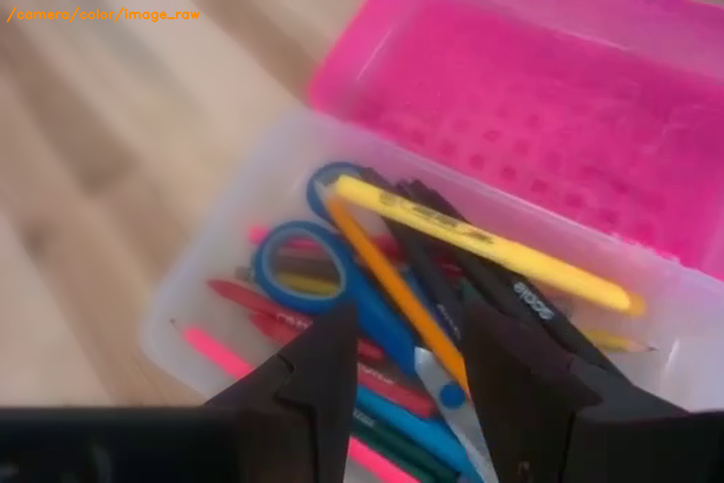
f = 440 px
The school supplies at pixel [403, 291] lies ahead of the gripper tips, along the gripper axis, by 67 millimetres.
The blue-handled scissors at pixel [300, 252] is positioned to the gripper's left.
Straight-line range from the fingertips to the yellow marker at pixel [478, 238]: 78 millimetres.
